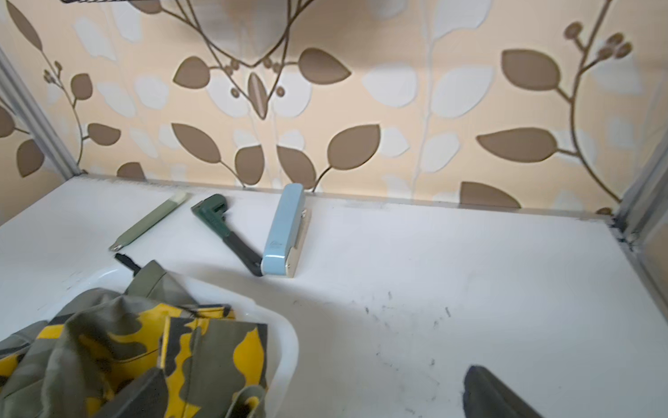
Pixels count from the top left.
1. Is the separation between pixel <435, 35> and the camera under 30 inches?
yes
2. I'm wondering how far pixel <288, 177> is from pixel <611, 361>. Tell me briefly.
Around 20.1 inches, point to point.
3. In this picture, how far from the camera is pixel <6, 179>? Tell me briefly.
Roughly 25.9 inches.
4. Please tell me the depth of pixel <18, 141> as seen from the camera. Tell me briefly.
26.6 inches, roughly.
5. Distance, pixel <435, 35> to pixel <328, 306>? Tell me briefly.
Straight line: 14.3 inches.
